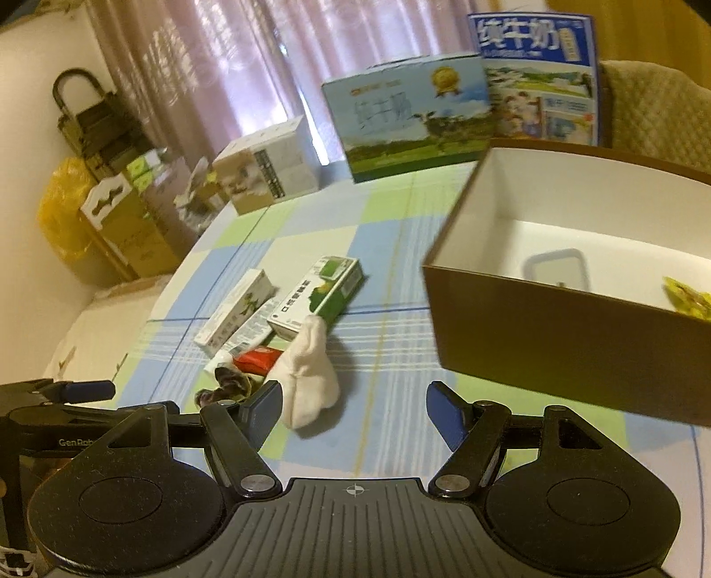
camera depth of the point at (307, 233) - 52.1 centimetres
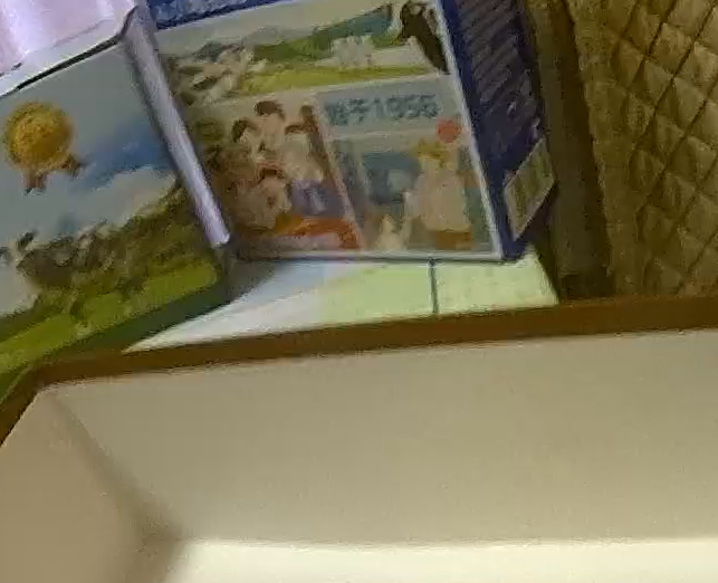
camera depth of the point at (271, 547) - 37.7 centimetres
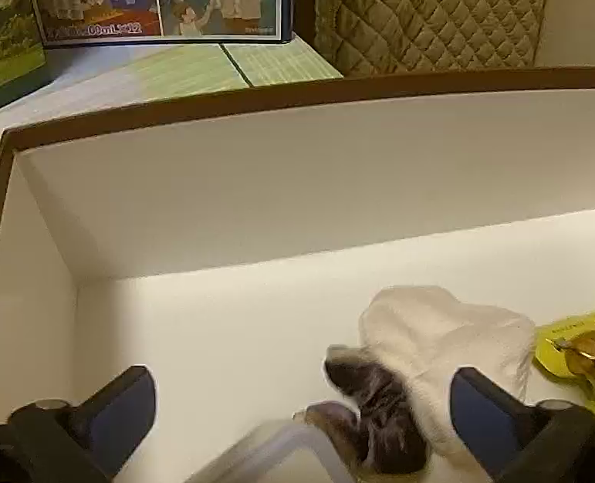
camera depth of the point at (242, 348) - 29.3 centimetres
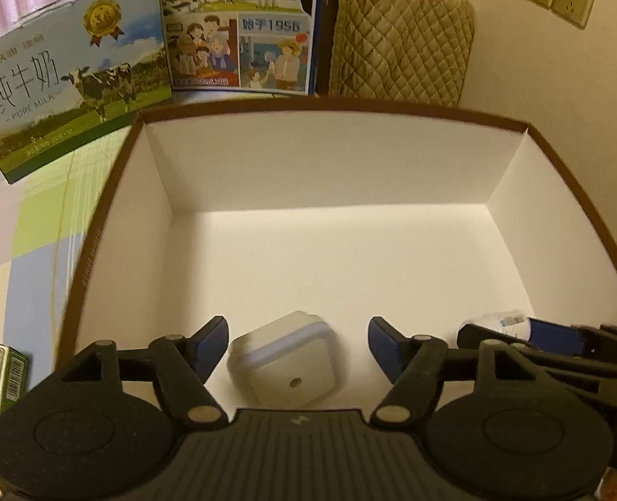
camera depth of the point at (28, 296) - 22.2 centimetres
